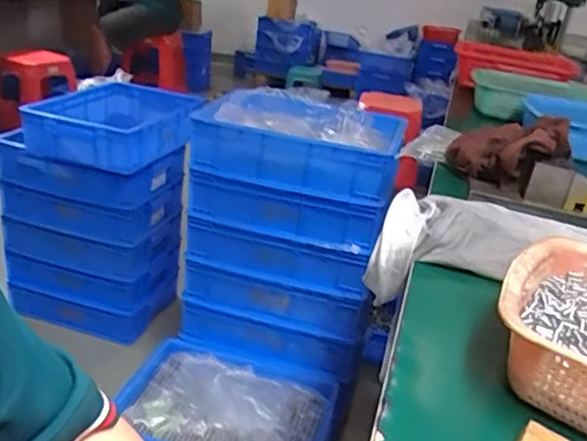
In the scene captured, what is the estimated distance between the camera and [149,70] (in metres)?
2.823

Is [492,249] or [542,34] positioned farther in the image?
[542,34]

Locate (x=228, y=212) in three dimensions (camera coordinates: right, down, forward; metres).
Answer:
(-0.124, -0.015, 1.150)

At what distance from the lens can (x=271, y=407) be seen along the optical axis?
1100 millimetres

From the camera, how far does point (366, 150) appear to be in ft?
3.388

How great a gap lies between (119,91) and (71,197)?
1.062ft

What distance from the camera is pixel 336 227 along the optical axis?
43.57 inches

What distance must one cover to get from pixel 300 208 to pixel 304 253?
0.320 feet

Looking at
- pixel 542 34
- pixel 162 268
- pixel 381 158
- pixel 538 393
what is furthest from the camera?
pixel 542 34

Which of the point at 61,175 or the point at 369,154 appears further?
the point at 61,175

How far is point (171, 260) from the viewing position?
1618mm

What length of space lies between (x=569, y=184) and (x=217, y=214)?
62.8cm

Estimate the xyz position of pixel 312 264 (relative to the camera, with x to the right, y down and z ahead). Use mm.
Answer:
(36, 84, 1161)

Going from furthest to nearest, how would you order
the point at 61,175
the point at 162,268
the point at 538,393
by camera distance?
the point at 162,268, the point at 61,175, the point at 538,393

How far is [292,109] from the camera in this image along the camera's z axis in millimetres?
1250

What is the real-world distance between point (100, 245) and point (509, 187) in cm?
95.2

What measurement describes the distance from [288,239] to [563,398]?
0.771 m

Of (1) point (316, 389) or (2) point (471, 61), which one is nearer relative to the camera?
(1) point (316, 389)

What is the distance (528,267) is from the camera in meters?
0.489

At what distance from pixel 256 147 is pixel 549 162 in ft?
1.613

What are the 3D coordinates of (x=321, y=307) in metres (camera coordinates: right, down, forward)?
(0.055, 0.173, 1.196)

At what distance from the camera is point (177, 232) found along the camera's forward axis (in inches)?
65.28

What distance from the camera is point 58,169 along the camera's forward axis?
1.355 meters
